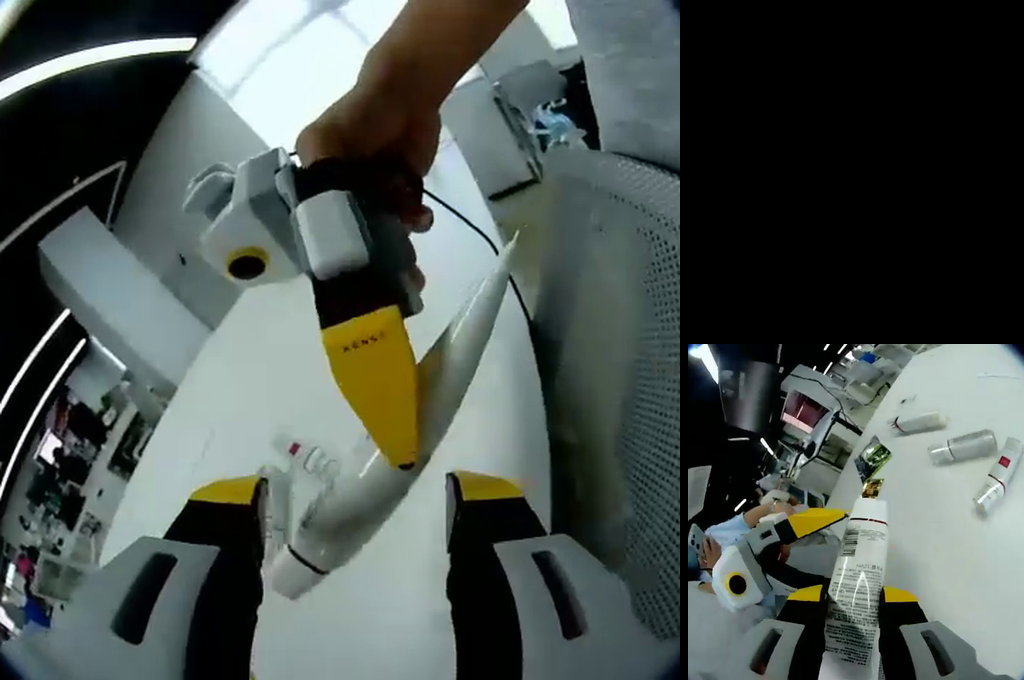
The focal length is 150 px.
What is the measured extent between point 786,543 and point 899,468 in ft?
0.886

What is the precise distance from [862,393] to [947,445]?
317.5cm

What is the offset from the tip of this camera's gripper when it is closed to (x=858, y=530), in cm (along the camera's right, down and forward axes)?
(-0.4, -4.5, 0.6)

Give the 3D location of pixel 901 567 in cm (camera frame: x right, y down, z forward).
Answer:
(7.4, 8.9, 21.8)

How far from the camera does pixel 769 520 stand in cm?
12.9

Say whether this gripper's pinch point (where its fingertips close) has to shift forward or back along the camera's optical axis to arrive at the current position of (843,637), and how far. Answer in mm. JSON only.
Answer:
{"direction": "back", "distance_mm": 51}

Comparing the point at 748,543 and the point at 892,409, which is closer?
the point at 748,543

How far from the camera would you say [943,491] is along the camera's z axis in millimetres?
203

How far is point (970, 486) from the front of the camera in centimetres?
16.5

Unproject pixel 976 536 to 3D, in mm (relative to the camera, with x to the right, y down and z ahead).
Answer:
(154, 29, 140)

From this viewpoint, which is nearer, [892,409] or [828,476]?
[892,409]

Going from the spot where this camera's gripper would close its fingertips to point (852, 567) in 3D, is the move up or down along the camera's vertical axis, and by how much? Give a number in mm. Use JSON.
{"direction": "up", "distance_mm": 19}

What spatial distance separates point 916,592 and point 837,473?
179.9 centimetres

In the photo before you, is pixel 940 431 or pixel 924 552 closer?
pixel 924 552

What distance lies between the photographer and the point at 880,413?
0.491 m

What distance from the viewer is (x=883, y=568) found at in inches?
4.33

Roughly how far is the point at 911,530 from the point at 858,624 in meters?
0.181

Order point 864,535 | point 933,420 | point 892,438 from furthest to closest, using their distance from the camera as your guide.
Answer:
1. point 892,438
2. point 933,420
3. point 864,535

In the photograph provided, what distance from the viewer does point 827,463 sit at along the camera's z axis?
1.591 m

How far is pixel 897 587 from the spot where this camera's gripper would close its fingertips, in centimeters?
11.9

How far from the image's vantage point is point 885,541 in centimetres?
12.6

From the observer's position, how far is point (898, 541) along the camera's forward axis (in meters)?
0.244

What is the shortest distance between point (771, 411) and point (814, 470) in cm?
118.4

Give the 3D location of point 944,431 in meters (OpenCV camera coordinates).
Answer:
(0.179, -0.165, 0.227)

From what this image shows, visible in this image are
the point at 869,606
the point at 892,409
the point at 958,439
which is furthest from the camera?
the point at 892,409

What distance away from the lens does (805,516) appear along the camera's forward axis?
0.116 meters

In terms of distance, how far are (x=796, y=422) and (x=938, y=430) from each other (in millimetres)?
766
